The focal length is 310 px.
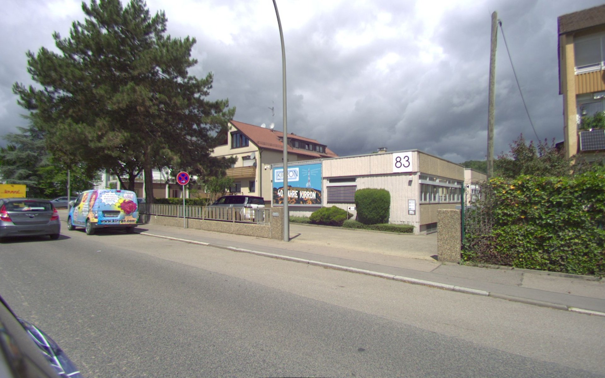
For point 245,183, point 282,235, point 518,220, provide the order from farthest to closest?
point 245,183 → point 282,235 → point 518,220

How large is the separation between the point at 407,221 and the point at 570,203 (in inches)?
535

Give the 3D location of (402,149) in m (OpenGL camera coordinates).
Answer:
(6.52, 2.31, -19.52)

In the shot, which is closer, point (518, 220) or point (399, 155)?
point (518, 220)

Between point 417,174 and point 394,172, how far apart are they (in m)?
1.48

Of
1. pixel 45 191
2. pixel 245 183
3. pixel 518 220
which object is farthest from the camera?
pixel 45 191

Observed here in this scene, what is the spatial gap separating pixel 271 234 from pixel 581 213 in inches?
328

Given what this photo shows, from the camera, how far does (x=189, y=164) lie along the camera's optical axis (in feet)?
61.1

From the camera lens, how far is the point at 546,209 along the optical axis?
6.30 m

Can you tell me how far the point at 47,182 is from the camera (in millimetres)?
41376

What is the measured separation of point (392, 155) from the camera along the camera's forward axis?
1995cm

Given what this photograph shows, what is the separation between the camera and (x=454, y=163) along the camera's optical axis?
25.8 m

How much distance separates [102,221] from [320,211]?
1314 centimetres

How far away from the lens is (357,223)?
65.7 ft

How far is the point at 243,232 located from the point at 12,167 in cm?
4551

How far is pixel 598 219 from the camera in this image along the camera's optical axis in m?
5.82

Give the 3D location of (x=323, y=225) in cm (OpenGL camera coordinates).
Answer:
(174, -252, -2159)

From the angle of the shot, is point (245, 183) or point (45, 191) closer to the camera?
point (245, 183)

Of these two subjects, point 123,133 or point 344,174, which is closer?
point 123,133

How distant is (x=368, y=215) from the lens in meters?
19.3

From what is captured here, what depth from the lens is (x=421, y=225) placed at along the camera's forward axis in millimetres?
19586

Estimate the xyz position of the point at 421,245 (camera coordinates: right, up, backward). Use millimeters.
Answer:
(4428, -1989, -11220)

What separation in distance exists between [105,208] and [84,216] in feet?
4.48
